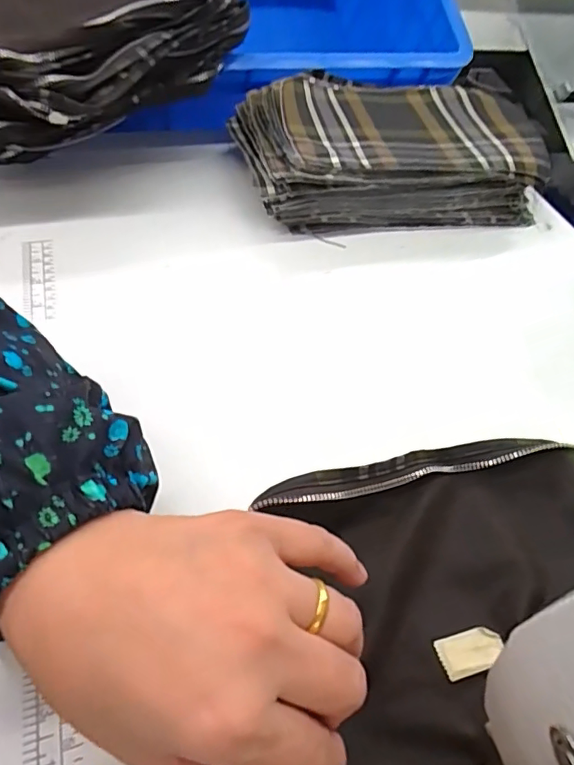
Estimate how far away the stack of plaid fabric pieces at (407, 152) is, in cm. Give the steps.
Opposite edges: (241, 154), (545, 144)
True span ≈ 30.4 cm
Span in the image = √((545 - 241)² + (154 - 144)²) = 304 px
Focal length ≈ 510 px
Distance = focal length · true span / span in the image = 510 · 30.4 / 304 = 51.0 cm
